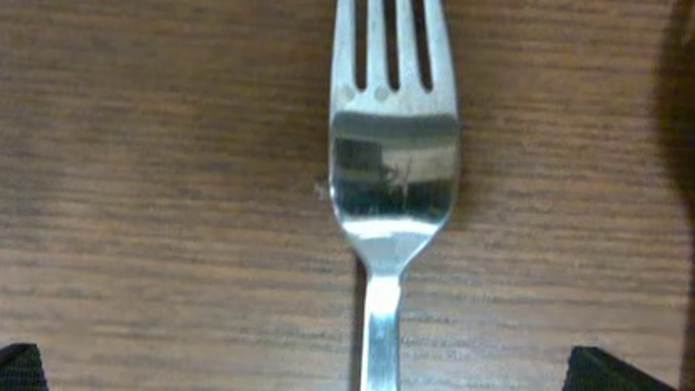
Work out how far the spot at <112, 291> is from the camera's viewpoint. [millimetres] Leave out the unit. 123
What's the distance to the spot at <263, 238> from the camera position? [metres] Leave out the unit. 0.125
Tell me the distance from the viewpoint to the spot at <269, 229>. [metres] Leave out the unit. 0.125
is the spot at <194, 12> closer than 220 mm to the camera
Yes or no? yes
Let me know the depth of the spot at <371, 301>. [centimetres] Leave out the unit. 12.6
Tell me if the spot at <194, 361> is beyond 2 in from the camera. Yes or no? yes
